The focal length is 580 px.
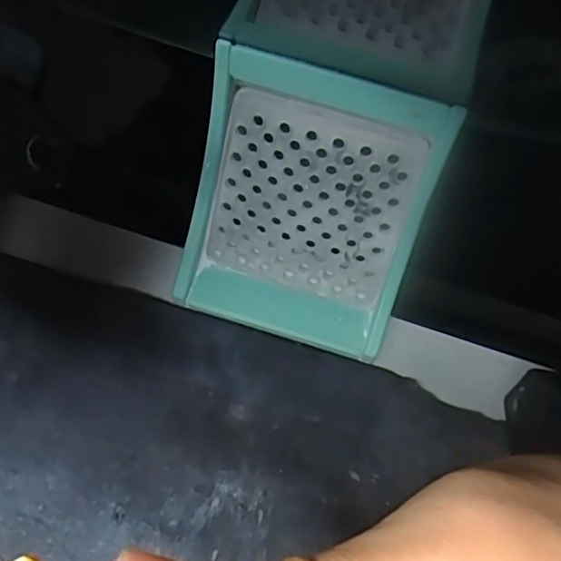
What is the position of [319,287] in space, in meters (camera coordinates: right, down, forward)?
(0.014, 0.002, 0.209)

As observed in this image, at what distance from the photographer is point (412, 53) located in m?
0.179

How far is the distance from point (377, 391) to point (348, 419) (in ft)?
0.047

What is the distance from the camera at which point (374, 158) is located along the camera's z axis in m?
0.185

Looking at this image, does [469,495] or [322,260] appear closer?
[469,495]

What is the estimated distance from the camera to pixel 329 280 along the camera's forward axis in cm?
20.6

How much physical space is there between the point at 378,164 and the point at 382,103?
21 millimetres

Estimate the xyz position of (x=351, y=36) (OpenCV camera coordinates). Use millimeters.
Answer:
(22, -76, 181)

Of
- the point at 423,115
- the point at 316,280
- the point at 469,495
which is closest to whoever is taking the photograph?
the point at 469,495

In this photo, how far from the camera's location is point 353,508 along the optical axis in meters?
0.185

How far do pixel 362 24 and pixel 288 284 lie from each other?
0.089 metres

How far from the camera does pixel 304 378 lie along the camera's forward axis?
0.663 ft

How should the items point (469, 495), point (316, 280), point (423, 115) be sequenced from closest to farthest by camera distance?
1. point (469, 495)
2. point (423, 115)
3. point (316, 280)

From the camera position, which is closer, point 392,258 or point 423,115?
point 423,115

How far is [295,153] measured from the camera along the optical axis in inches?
7.45

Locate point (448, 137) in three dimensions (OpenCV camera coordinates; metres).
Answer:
(0.050, -0.042, 0.171)

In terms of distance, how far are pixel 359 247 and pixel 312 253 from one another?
0.016m

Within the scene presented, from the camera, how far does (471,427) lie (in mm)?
195

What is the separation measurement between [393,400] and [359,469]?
26 millimetres

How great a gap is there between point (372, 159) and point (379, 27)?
0.132 feet

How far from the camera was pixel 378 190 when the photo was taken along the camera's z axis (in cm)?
18.9

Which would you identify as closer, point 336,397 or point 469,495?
point 469,495

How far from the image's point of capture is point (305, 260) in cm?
20.5
